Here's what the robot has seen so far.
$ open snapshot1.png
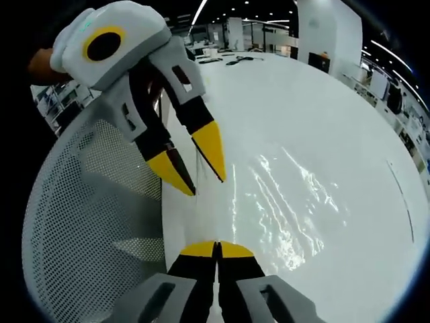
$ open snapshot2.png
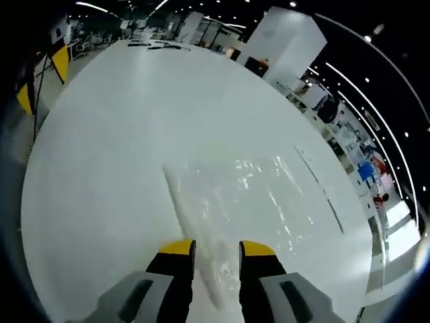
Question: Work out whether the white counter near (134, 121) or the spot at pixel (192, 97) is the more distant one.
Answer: The spot at pixel (192, 97).

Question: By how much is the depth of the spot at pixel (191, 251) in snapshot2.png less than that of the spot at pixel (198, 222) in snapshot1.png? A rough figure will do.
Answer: 4 inches.

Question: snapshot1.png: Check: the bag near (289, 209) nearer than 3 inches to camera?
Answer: No.

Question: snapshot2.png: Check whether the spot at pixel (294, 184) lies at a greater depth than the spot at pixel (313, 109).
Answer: No.

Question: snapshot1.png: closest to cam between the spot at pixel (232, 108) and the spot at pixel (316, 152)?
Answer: The spot at pixel (316, 152).

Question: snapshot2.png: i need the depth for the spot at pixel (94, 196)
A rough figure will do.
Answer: Approx. 4 inches.

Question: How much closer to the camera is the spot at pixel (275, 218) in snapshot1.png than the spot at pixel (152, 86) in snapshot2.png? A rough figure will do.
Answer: 4 inches.

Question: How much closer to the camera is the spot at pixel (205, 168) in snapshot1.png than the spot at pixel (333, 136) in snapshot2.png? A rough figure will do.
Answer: 51 inches.

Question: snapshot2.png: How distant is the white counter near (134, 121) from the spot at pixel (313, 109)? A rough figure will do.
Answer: Approx. 99 inches.

